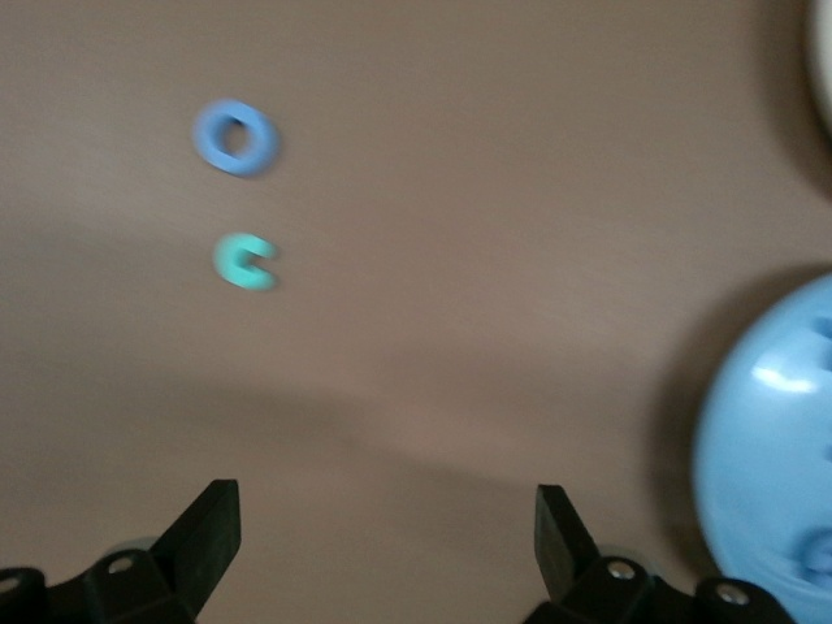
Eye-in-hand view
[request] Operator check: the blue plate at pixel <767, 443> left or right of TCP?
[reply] right
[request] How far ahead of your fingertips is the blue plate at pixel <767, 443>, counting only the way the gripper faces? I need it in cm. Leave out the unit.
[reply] 10.7
